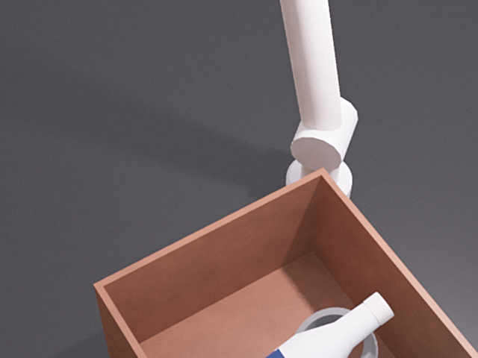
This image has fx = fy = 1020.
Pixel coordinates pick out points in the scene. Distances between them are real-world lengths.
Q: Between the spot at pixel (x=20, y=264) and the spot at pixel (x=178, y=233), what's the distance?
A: approx. 0.21 m
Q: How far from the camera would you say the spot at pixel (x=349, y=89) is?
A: approx. 1.49 m
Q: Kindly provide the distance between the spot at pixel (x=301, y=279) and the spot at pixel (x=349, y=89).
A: approx. 0.33 m
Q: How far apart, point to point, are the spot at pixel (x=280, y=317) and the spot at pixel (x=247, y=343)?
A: approx. 0.05 m
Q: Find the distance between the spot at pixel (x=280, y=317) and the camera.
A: approx. 1.26 m
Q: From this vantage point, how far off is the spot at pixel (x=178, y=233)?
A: approx. 1.34 m
